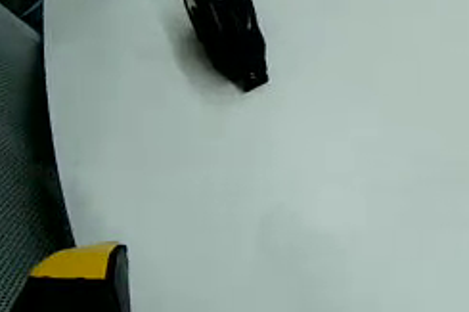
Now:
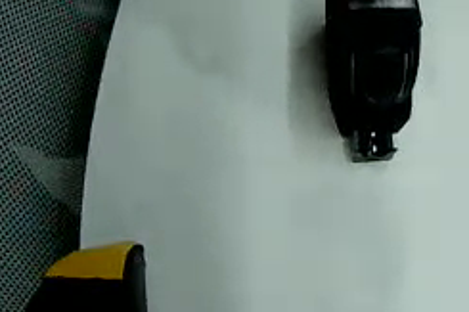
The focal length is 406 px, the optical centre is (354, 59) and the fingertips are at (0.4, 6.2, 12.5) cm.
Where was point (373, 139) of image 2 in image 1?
[249, 70]
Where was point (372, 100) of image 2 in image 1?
[234, 31]
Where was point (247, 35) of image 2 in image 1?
[140, 50]
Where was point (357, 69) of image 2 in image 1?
[217, 12]
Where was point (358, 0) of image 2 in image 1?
out of view
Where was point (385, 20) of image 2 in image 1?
out of view
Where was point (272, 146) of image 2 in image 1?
[184, 106]
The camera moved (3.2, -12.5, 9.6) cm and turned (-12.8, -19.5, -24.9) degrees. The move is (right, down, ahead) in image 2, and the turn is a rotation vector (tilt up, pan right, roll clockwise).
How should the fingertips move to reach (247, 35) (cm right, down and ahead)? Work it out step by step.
In image 1: (140, 50)
Lens distortion: too large to triangulate
Estimated depth ~ 26.9 cm
Right of the camera ~ -7.3 cm
Down from the camera ~ -1.6 cm
From the fingertips = (right, down, depth) - fingertips = (-7.3, -1.6, 26.9) - (0.4, 6.2, 12.5) = (-7.7, -7.8, 14.4) cm
Would closing now pinch that exact spot? no
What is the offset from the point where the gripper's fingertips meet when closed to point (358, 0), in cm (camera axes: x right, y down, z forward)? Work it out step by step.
In image 1: out of view, so can't triangulate
Estimated depth ~ 18.5 cm
Right of the camera = (x - centre x) * depth / focal length = (358 - 354) * 18.5 / 406 = 0.2 cm
Down from the camera = (y - centre y) * depth / focal length = (0 - 59) * 18.5 / 406 = -2.7 cm
From the fingertips = (right, down, depth) - fingertips = (0.2, -2.7, 18.5) - (0.4, 6.2, 12.5) = (-0.2, -8.9, 6.0) cm
Would closing now pinch that exact spot? no
